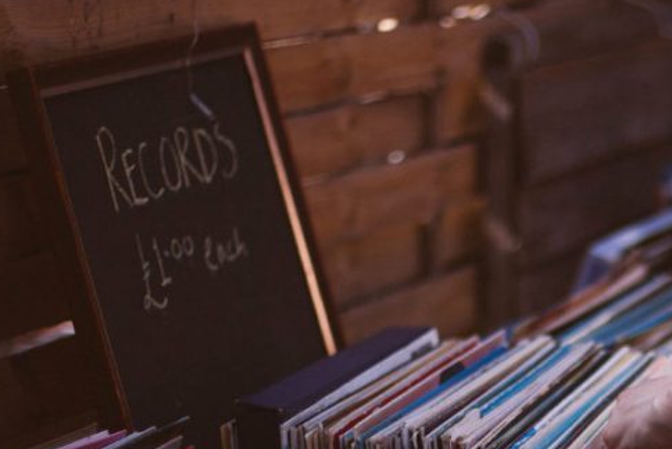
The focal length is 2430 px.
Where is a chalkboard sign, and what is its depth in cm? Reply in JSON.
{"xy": [178, 224], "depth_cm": 270.5}
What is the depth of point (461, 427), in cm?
249.5
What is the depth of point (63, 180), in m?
2.54
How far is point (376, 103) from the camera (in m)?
3.19
